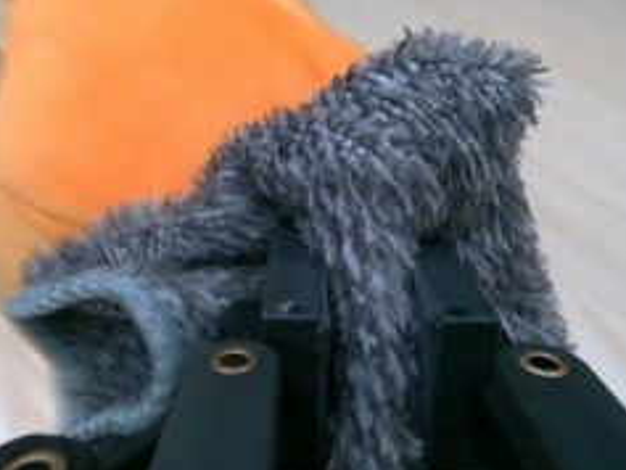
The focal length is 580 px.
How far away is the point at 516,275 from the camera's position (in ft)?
0.324

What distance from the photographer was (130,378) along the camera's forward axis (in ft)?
0.303

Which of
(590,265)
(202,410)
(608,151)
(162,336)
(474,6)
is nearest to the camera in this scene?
(202,410)

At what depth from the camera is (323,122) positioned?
93 millimetres

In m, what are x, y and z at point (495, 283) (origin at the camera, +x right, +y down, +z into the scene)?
(0.031, 0.008, 0.098)

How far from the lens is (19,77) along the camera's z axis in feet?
0.457

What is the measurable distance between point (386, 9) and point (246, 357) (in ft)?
1.285

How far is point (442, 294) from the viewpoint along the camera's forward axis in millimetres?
78

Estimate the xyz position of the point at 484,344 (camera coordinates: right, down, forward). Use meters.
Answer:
(0.022, 0.014, 0.073)

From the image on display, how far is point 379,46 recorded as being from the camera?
0.369 meters

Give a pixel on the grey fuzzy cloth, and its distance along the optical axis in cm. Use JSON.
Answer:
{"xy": [373, 175], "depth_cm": 8.6}

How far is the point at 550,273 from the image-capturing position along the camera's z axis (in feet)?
0.758

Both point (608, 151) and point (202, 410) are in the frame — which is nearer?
point (202, 410)

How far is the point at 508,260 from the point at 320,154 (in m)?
0.037

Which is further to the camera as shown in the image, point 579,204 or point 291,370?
point 579,204

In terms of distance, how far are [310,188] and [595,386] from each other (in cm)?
4.6

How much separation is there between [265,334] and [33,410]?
0.475 feet

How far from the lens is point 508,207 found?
3.88 inches
